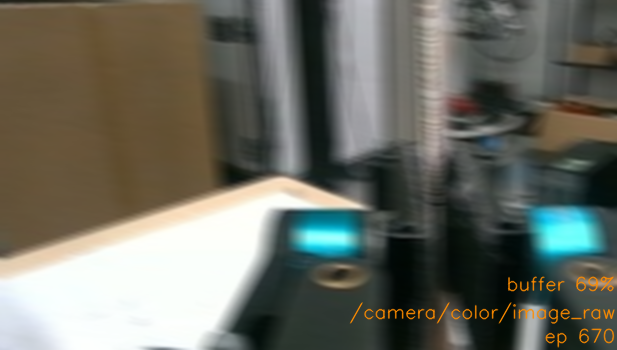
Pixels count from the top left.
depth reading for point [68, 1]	1.98 meters.
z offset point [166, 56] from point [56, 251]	1.33 meters.
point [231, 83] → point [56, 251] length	1.87 meters.
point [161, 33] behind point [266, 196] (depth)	1.20 meters.
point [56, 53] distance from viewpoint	1.83 meters.
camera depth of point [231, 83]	2.46 meters.
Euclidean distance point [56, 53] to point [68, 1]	0.26 meters.
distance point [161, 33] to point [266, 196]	1.38 meters.
